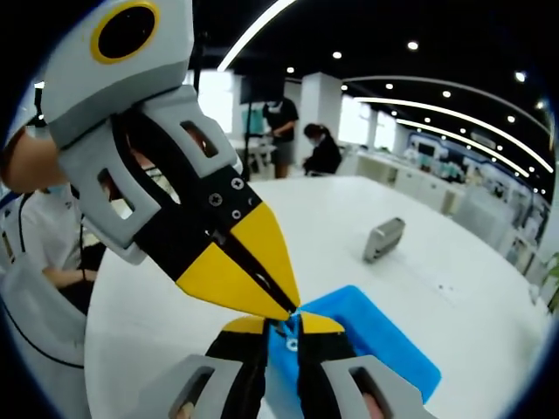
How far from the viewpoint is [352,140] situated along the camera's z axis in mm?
4372

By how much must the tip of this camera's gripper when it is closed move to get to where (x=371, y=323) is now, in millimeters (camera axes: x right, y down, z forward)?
(98, 55, 44)

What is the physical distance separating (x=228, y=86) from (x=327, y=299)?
4.116m

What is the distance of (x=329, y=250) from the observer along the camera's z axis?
13.97 inches

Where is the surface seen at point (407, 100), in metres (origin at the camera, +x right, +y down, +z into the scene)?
(3.211, -3.112, 3.115)

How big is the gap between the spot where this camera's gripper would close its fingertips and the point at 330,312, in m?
0.120

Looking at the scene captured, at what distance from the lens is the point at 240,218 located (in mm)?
73

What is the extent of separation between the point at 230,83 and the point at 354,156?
288.5cm

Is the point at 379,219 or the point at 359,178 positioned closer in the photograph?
the point at 379,219

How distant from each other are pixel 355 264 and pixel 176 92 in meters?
0.351

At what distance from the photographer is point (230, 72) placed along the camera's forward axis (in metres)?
2.752

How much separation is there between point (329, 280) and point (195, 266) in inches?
10.14

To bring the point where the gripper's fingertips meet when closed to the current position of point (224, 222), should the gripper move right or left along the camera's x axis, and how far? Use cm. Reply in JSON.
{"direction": "left", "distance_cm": 2.7}

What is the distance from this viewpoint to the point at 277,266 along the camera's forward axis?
7.6 cm

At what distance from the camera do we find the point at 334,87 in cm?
305.8

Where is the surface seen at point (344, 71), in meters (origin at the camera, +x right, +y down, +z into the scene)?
(1.349, -3.279, 2.816)

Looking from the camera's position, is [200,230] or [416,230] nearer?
[200,230]

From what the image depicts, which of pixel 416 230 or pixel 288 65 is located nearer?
pixel 416 230

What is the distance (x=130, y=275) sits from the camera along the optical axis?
9.08 inches

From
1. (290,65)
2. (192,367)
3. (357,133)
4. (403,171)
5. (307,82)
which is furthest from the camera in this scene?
(357,133)

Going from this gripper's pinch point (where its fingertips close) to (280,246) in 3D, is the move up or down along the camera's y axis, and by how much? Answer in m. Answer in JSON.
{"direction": "up", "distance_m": 0.051}

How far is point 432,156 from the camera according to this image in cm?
336.1

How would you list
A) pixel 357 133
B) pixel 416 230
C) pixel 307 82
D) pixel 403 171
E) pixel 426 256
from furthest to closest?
pixel 357 133
pixel 307 82
pixel 403 171
pixel 416 230
pixel 426 256

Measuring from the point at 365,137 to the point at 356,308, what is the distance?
5.536m

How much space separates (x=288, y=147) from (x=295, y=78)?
2604mm

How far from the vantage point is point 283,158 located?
2394 millimetres

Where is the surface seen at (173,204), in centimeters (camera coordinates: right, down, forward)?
(-4.2, -0.7, 6.2)
